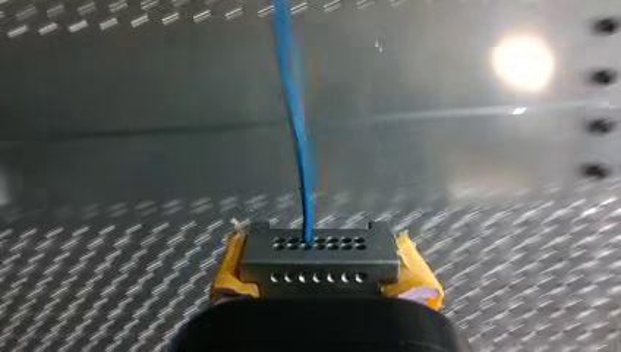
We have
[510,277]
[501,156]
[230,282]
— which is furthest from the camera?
[510,277]

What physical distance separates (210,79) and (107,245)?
14.5 cm

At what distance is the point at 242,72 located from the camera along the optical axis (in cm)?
27.8

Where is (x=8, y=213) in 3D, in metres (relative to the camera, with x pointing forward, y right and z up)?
(0.318, -0.219, -0.018)

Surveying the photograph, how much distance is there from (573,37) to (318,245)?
0.764 ft

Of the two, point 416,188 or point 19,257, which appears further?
point 19,257

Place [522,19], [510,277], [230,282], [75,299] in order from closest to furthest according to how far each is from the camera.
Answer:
[230,282]
[522,19]
[510,277]
[75,299]

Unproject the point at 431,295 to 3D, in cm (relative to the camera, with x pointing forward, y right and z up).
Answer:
(11.5, 3.1, -2.8)

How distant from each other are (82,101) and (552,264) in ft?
1.101

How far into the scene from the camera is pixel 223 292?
11.4 cm

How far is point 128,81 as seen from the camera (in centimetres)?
28.4

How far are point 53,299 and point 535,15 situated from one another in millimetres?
387

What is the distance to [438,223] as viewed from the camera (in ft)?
0.992

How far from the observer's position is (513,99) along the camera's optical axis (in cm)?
27.4

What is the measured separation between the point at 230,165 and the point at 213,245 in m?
0.062

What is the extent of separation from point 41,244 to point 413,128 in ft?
0.913

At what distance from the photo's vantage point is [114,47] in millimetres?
278

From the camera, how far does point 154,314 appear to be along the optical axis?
0.339 meters

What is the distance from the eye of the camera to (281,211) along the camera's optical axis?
306 mm

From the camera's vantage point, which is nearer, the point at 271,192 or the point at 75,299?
the point at 271,192

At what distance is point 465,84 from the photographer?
0.273 meters

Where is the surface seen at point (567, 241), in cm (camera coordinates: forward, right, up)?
(30.1, 17.4, -3.6)

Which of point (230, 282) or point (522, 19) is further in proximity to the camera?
point (522, 19)
